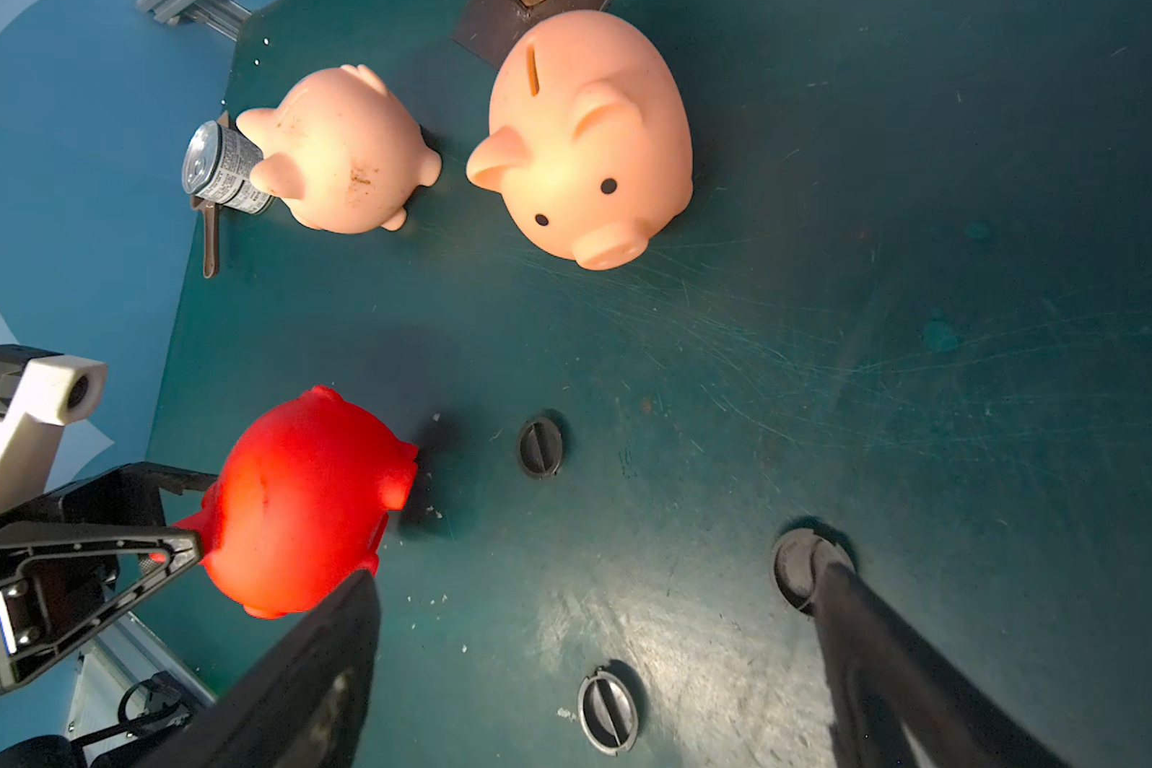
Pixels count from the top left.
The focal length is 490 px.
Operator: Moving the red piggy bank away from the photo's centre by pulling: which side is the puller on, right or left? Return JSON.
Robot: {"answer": "left"}
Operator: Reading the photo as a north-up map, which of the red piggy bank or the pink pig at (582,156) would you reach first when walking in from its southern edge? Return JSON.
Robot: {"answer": "the red piggy bank"}
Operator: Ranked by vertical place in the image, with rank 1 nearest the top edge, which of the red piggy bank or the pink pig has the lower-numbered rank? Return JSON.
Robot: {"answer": "the pink pig"}
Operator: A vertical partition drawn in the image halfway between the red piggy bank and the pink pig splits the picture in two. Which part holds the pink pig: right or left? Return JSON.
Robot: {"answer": "right"}
